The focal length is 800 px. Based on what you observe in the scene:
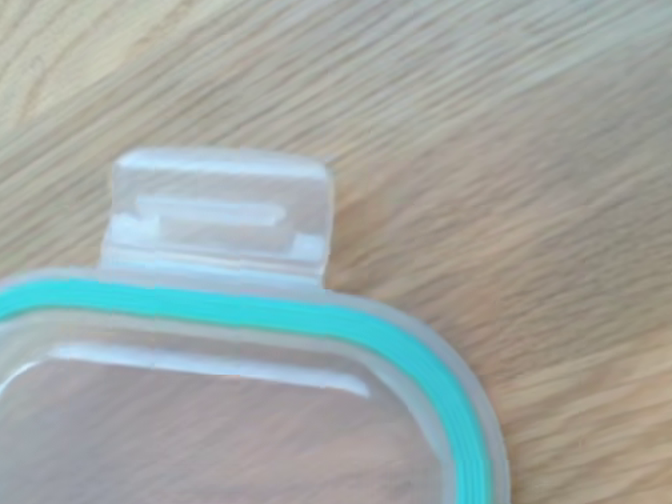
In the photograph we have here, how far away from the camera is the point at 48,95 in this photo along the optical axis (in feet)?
0.682

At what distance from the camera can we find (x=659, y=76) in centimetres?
14.7

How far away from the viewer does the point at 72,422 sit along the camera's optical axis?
0.640 feet

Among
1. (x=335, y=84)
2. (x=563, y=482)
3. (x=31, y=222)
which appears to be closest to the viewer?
(x=563, y=482)

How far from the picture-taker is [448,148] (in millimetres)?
162

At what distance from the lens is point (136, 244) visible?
0.187 m

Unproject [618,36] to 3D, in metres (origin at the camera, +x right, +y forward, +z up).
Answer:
(0.052, 0.151, 0.040)

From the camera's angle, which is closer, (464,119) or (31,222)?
(464,119)

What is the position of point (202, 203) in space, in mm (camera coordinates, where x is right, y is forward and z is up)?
(-30, 181, 11)

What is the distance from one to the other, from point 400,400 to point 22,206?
0.114 metres

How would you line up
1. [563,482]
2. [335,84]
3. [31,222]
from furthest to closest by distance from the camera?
1. [31,222]
2. [335,84]
3. [563,482]

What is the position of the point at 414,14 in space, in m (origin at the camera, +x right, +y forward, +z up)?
(0.016, 0.168, 0.049)

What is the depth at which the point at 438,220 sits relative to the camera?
16.1cm

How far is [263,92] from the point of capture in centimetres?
18.1

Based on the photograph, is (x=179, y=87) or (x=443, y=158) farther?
(x=179, y=87)

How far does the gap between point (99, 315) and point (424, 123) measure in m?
0.090

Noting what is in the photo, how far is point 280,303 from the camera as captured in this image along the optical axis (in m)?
0.171

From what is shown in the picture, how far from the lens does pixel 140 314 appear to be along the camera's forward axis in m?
0.186

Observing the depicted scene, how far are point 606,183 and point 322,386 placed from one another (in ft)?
0.228

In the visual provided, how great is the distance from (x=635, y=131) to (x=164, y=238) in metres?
0.103

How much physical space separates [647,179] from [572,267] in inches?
0.80

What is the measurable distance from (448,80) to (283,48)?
0.040m

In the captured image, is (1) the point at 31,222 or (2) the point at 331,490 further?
(1) the point at 31,222
